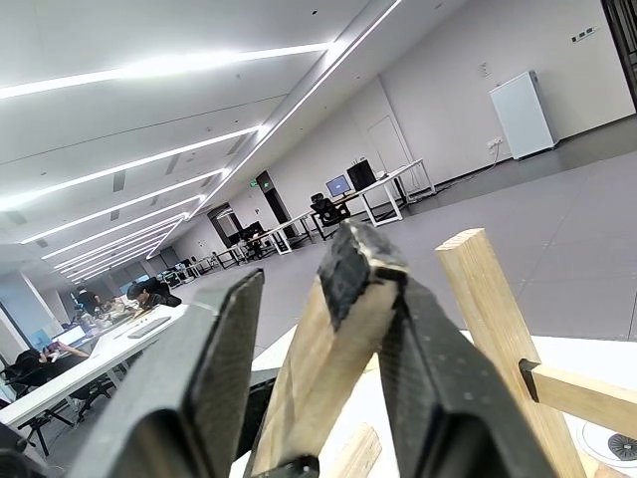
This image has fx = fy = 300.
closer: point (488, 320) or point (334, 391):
point (334, 391)
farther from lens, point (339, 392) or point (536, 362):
point (536, 362)
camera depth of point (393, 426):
70 mm
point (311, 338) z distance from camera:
84 mm
